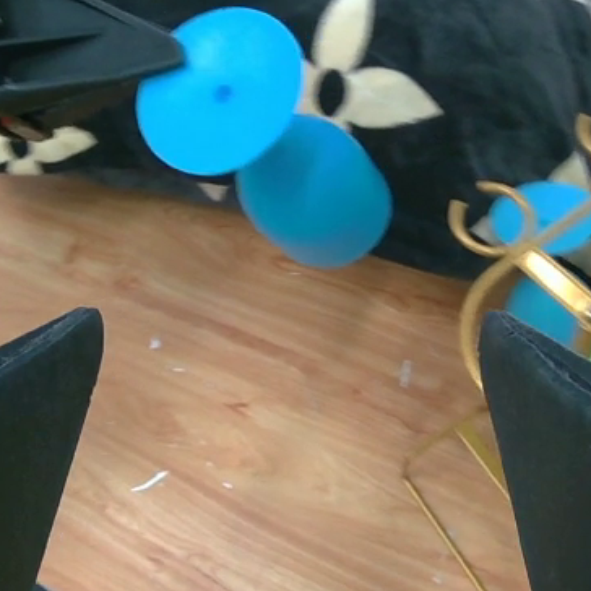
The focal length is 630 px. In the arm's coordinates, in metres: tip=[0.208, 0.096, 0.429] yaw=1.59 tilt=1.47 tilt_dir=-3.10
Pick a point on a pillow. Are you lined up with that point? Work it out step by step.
Pillow: pixel (458, 44)
Going straight down, the gripper lands at: (386, 570)
Offset right in the picture ≈ 0.087 m
Offset up in the picture ≈ 0.331 m
Picture right, in the arm's axes = (cos(yaw), sin(yaw)) = (cos(1.59), sin(1.59)) = (-0.019, 1.000)
Picture up, in the arm's axes = (-sin(yaw), cos(yaw)) = (-1.000, -0.019)
Move = offset right × picture right + offset up × picture up = 0.087 × (-0.019, 1.000) + 0.331 × (-1.000, -0.019) = (-0.333, 0.081) m
New position = tip + move = (0.208, 0.096) + (-0.333, 0.081) = (-0.125, 0.177) m
Distance to move = √((-0.333)² + 0.081²) = 0.343 m
Lined up (within 0.02 m)? 0.343 ≥ 0.02, so no
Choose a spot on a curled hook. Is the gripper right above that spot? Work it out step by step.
Curled hook: pixel (458, 210)
Going straight down, the gripper lands at: (386, 570)
Offset right in the picture ≈ 0.076 m
Offset up in the picture ≈ 0.223 m
Picture right, in the arm's axes = (cos(yaw), sin(yaw)) = (cos(1.59), sin(1.59)) = (-0.019, 1.000)
Picture up, in the arm's axes = (-sin(yaw), cos(yaw)) = (-1.000, -0.019)
Move = offset right × picture right + offset up × picture up = 0.076 × (-0.019, 1.000) + 0.223 × (-1.000, -0.019) = (-0.224, 0.072) m
New position = tip + move = (0.208, 0.096) + (-0.224, 0.072) = (-0.016, 0.168) m
Distance to move = √((-0.224)² + 0.072²) = 0.235 m
Lined up (within 0.02 m)? 0.235 ≥ 0.02, so no
